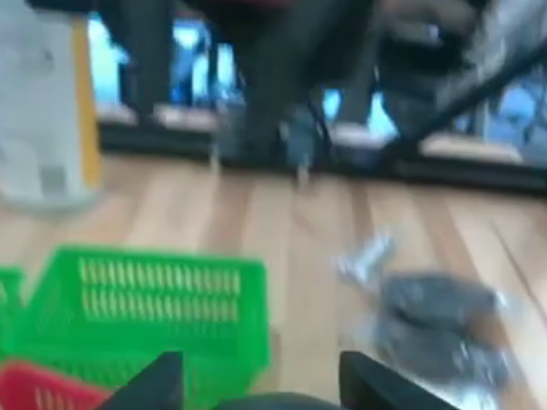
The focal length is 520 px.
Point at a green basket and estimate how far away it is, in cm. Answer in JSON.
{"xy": [126, 305], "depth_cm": 40.1}
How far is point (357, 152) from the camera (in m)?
0.649
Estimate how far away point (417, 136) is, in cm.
60.6
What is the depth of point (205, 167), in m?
0.644
